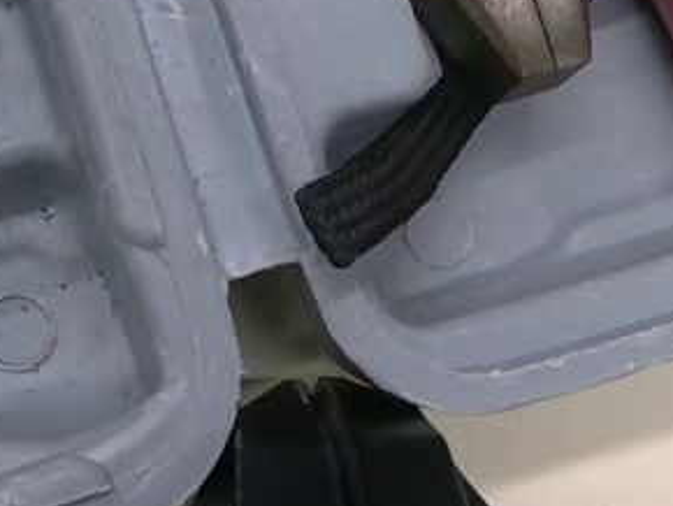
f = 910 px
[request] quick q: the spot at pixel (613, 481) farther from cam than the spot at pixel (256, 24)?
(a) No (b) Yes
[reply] b
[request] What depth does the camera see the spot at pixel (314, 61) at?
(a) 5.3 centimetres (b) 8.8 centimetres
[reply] b
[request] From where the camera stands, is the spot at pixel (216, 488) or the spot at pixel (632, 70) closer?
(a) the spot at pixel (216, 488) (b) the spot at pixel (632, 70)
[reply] a
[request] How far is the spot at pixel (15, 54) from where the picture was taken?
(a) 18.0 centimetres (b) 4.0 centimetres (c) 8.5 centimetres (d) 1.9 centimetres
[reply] c
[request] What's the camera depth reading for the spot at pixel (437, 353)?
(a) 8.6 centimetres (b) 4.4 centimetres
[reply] a
